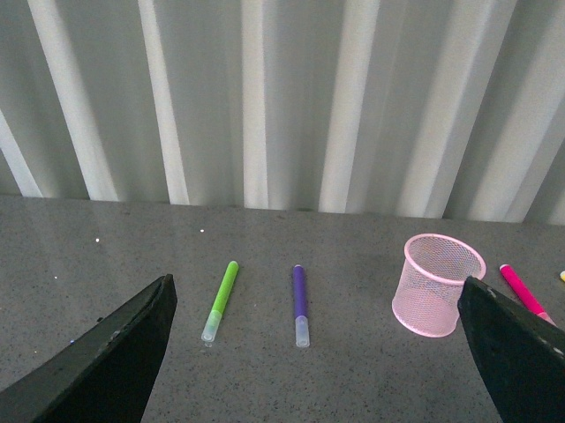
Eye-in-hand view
What distance is pixel (97,95) from the camera at? -> 57.6 cm
please estimate depth for pixel (418,362) -> 39.8 cm
More than 32 cm between the camera and pixel (166,202)? -> yes
Please report the distance between the lens and pixel (135,17). -> 52.7 cm
Can you tell me whether pixel (149,218) or pixel (500,369) is closer to the camera? -> pixel (500,369)
